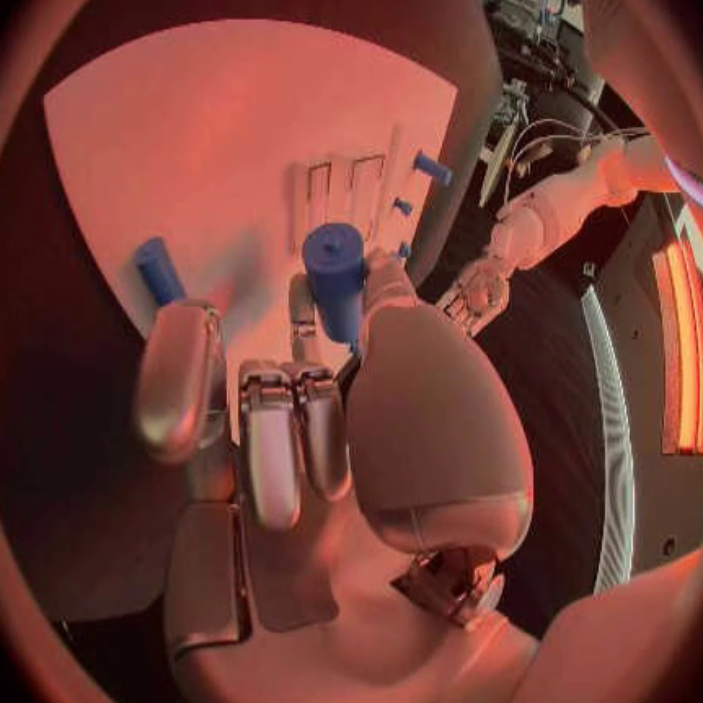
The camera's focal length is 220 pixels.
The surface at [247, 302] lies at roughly 14 cm from the camera.
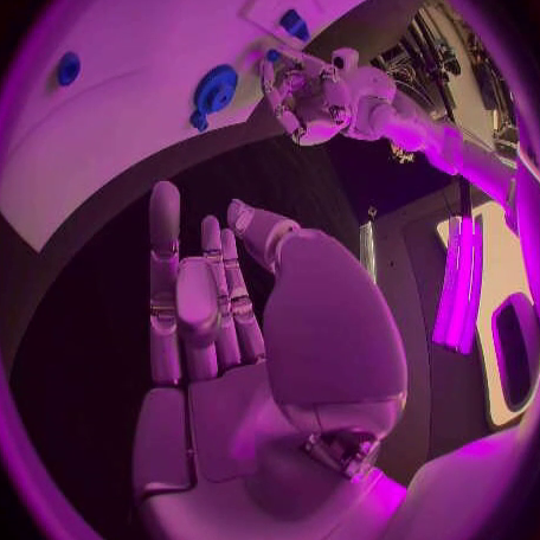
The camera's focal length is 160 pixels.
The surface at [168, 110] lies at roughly 12 cm from the camera.
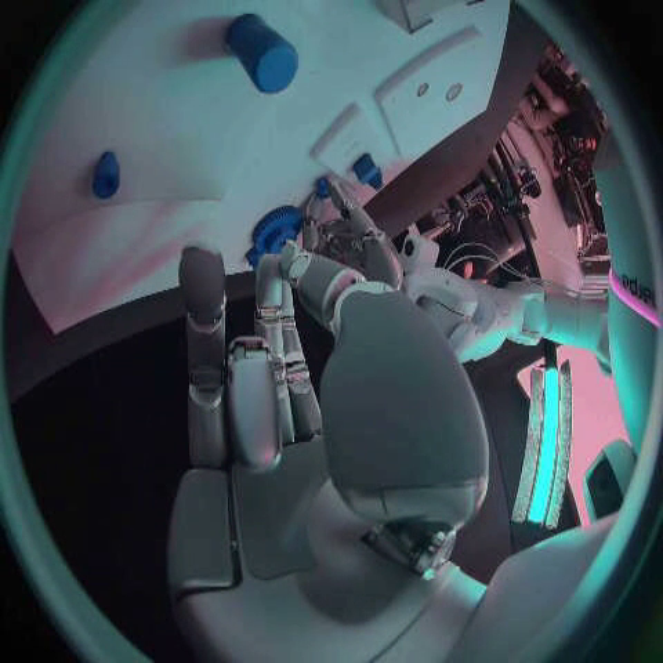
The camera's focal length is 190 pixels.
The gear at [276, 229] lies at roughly 19 cm from the camera.
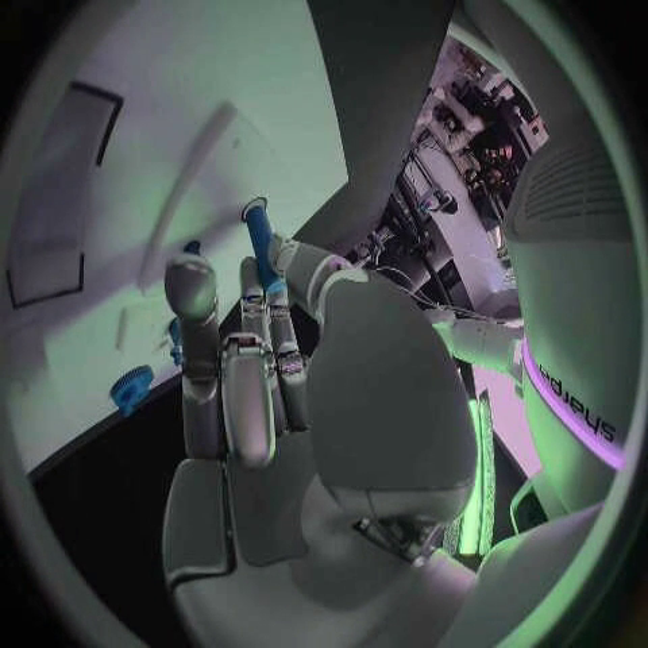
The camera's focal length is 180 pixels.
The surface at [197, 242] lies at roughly 10 cm from the camera.
